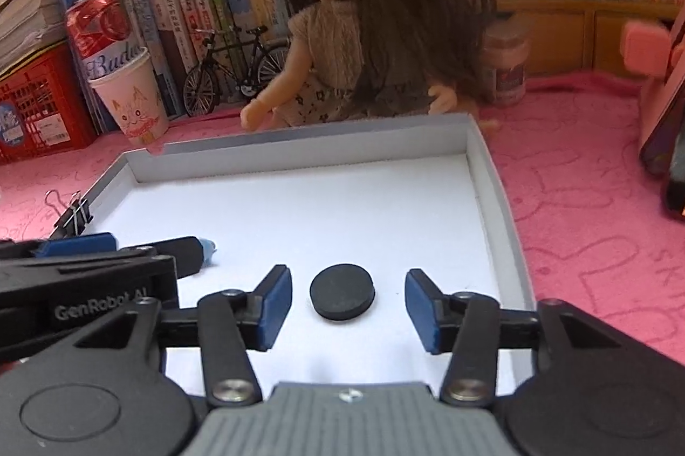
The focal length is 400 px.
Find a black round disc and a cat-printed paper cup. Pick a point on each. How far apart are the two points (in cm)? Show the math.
Black round disc: pixel (341, 290), depth ≈ 20.1 cm
Cat-printed paper cup: pixel (133, 104), depth ≈ 39.3 cm
Offset across the image ≈ 27.4 cm
Depth offset = 39.3 - 20.1 = 19.2 cm
Distance = √(offset across the image² + depth offset²) = √(27.4² + 19.2²) = 33.5 cm
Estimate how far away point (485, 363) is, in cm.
6.4
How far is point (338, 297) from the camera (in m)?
0.198
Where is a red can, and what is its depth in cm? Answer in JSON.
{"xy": [99, 35], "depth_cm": 34.1}
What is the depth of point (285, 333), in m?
0.190
